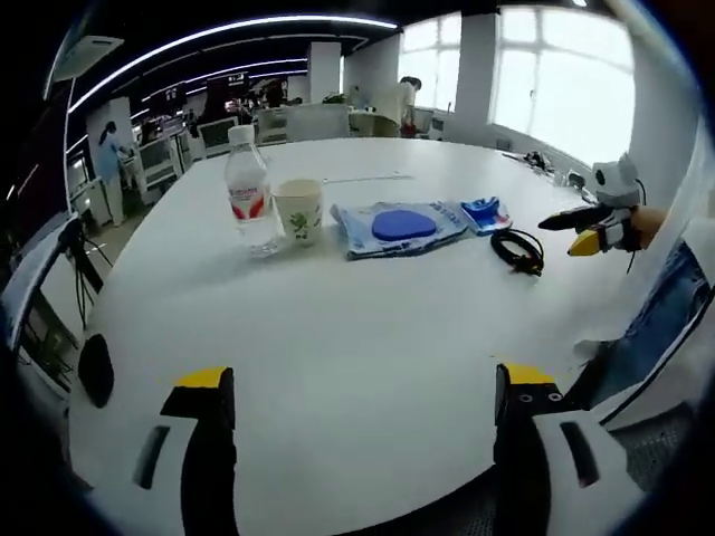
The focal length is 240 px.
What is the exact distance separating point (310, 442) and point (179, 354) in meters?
0.16

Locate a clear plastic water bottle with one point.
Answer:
(248, 190)

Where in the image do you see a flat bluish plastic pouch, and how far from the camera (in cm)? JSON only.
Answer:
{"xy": [397, 227], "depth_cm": 35.6}

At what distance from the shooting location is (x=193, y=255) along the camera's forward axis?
0.30 m

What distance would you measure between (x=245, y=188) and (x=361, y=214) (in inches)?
7.69

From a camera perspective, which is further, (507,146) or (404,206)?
(507,146)

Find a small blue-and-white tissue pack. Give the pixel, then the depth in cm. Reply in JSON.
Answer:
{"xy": [485, 212], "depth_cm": 41.6}

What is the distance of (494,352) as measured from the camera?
207 millimetres

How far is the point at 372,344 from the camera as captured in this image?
21.6cm

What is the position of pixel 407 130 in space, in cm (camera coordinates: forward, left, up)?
(275.7, -56.4, 181.6)

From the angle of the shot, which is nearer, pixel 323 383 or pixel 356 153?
pixel 323 383

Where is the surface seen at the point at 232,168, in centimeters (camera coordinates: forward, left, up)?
(22.3, 15.2, 11.2)

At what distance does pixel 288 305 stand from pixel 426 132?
3171 mm

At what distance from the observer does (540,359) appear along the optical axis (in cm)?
19.4

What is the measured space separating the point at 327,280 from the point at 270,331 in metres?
0.09

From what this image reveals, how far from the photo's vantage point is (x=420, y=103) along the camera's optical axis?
130.77 inches

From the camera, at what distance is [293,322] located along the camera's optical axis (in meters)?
0.23

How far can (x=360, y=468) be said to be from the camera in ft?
0.41

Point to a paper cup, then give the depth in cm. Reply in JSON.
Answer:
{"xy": [298, 211], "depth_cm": 28.9}

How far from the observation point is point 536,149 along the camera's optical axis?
1781mm

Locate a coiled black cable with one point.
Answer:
(518, 249)

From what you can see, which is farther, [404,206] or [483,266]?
[404,206]
